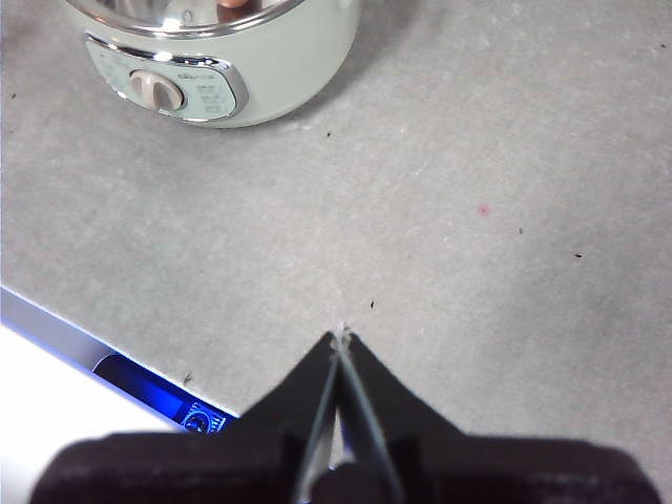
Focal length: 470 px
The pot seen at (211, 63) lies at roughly 33.2cm from the camera.
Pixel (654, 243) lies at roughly 41.5cm from the camera.
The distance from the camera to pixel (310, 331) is 39.4cm.
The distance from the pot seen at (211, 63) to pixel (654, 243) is 39.3cm.
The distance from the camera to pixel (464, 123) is 44.3cm.
